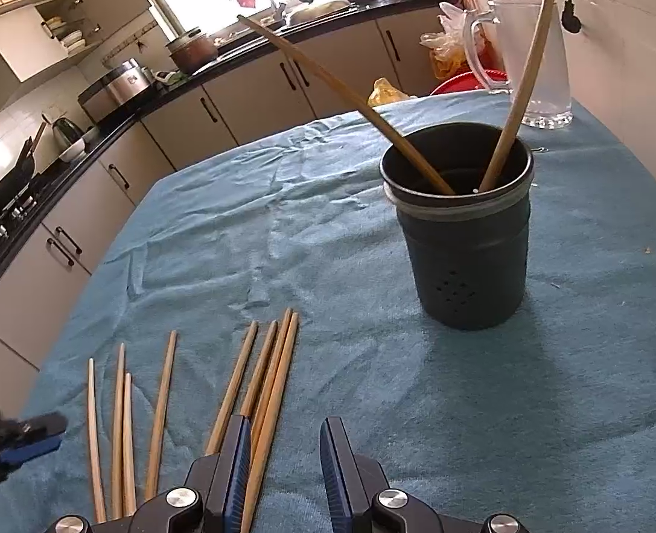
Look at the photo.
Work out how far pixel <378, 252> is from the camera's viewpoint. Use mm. 291
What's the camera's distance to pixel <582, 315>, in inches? 7.6
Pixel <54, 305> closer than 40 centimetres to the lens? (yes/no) No.
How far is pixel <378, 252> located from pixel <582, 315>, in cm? 16.0
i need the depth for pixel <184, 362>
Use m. 0.273
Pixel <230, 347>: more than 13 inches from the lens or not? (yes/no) No.
